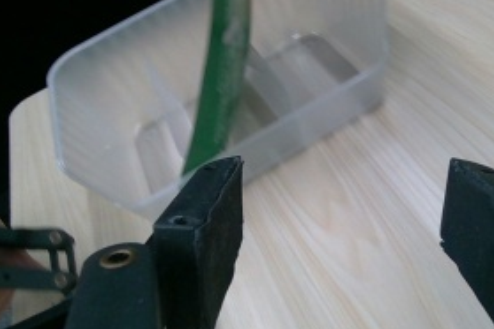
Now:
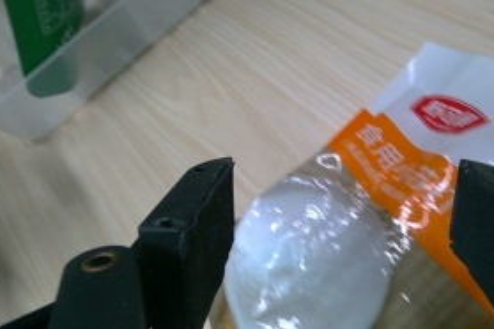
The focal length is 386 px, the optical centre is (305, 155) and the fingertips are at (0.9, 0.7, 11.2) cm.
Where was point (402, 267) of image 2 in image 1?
out of view
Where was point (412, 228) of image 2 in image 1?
out of view
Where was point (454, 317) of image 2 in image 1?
out of view
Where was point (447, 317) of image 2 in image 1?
out of view
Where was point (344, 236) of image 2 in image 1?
out of view
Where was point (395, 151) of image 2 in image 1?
out of view
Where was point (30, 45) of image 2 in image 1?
[200, 149]
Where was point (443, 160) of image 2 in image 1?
out of view
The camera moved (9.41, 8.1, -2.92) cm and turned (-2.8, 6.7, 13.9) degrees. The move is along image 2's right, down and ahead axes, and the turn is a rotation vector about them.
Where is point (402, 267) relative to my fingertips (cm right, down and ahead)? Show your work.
Same point in image 1: out of view, so can't triangulate
Depth by eye ≈ 15.8 cm
Right of the camera = (x − centre x) × depth ÷ focal length = (402 − 305) × 15.8 ÷ 386 = 4.0 cm
Down from the camera = (y − centre y) × depth ÷ focal length = (267 − 155) × 15.8 ÷ 386 = 4.6 cm
Offset = (right, down, depth) − fingertips = (4.0, 4.6, 15.8) − (0.9, 0.7, 11.2) = (3.1, 3.9, 4.6) cm
Would closing now pinch that exact spot? no
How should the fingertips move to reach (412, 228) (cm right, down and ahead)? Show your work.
Same point in image 1: out of view, so can't triangulate
Depth by eye ≈ 16.6 cm
Right of the camera = (x − centre x) × depth ÷ focal length = (412 − 305) × 16.6 ÷ 386 = 4.6 cm
Down from the camera = (y − centre y) × depth ÷ focal length = (228 − 155) × 16.6 ÷ 386 = 3.1 cm
Offset = (right, down, depth) − fingertips = (4.6, 3.1, 16.6) − (0.9, 0.7, 11.2) = (3.7, 2.4, 5.4) cm
Would closing now pinch that exact spot? no
